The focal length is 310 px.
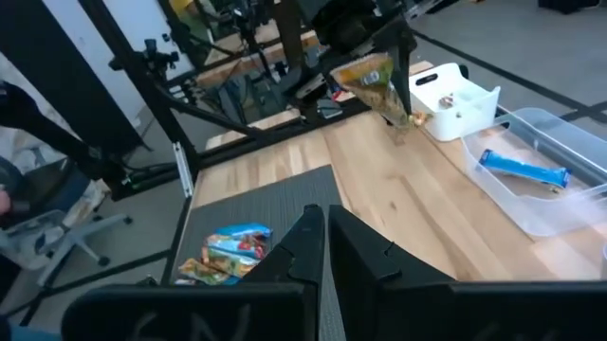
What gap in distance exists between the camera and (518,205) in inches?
16.63

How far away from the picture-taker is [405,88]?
26.9cm

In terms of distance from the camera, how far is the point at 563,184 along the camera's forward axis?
0.454m

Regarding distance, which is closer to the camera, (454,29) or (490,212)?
(490,212)

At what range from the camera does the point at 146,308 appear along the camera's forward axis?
35 mm

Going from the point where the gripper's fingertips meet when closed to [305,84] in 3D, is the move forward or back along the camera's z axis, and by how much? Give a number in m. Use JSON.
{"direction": "forward", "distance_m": 0.211}

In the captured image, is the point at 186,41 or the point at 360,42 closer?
the point at 360,42

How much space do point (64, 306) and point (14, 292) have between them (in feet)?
2.043

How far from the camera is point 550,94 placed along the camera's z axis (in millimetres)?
1976

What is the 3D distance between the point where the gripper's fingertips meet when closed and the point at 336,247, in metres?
0.019

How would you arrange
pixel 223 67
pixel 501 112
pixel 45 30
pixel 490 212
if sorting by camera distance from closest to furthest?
1. pixel 490 212
2. pixel 501 112
3. pixel 223 67
4. pixel 45 30

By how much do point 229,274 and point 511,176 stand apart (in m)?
0.501

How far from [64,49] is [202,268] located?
3.362m

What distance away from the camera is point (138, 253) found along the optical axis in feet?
6.828

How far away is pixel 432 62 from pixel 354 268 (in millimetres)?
3229

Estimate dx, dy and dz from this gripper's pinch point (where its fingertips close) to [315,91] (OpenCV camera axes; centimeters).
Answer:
(0.5, -10.4, 23.1)

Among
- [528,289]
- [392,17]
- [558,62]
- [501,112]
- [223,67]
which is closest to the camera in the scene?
[528,289]

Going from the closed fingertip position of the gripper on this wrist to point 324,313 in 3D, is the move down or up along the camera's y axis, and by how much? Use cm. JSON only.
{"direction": "down", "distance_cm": 18.8}

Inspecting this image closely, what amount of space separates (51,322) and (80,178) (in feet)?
2.917

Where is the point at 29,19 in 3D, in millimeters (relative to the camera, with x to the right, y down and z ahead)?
(-2352, -1294, 2654)

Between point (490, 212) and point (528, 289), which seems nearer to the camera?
point (528, 289)

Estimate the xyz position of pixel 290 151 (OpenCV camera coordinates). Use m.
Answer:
(-0.029, -0.047, 0.825)

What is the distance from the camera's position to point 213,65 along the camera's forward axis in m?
1.838

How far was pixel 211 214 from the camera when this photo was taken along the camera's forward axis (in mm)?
714

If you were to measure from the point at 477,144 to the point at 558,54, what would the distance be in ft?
8.138

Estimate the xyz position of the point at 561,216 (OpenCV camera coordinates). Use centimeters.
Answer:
(33.6, 6.2, 39.6)

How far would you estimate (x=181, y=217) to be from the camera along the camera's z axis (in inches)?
29.41
